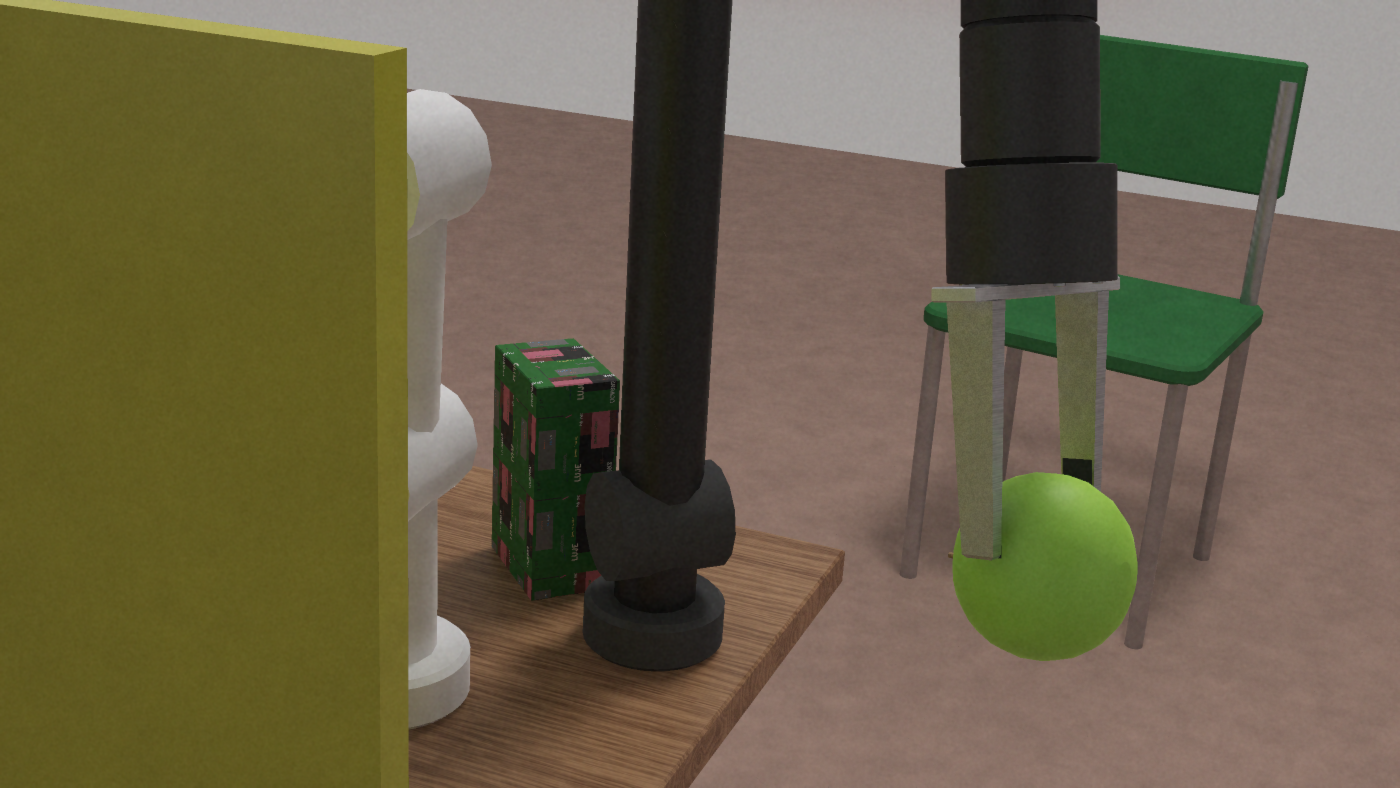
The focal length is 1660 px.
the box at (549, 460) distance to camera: 1156 millimetres
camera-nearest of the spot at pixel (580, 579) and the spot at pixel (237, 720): the spot at pixel (237, 720)
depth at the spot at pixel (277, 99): 554 millimetres
